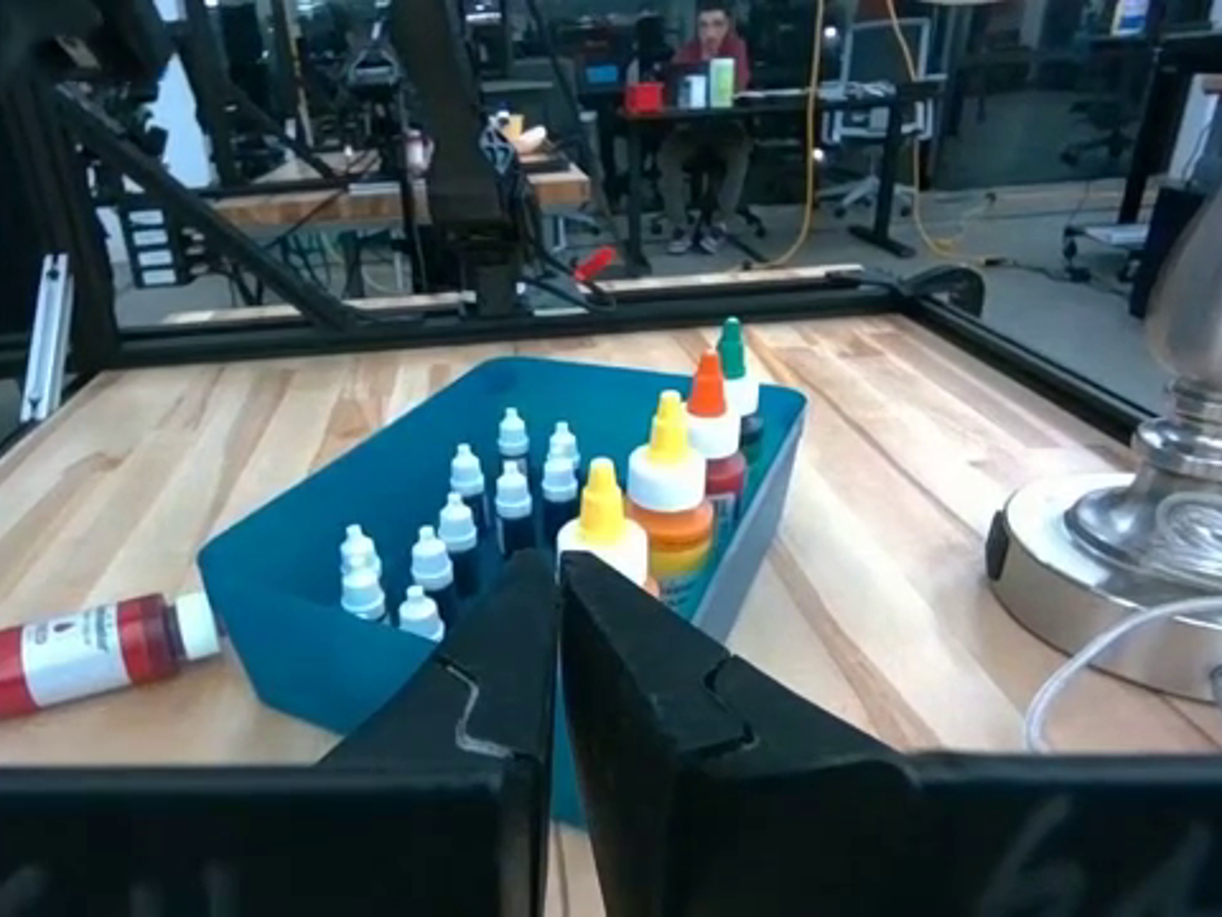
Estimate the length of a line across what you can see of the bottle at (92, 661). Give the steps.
Physical span ≈ 3.2 cm
Opposite edges: (81, 612), (100, 692)
Apparent span = √((100 - 81)² + (692 - 612)²) = 82 px
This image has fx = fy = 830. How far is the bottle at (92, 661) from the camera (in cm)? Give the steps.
Distance = focal length × physical span / apparent span = 830 × 3.2 / 82 = 32.4 cm
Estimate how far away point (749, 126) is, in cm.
342.3
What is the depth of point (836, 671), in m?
0.33
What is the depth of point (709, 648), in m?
0.08
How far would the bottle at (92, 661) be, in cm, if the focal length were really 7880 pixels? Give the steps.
Distance = focal length × physical span / apparent span = 7880 × 3.2 / 82 = 307.5 cm
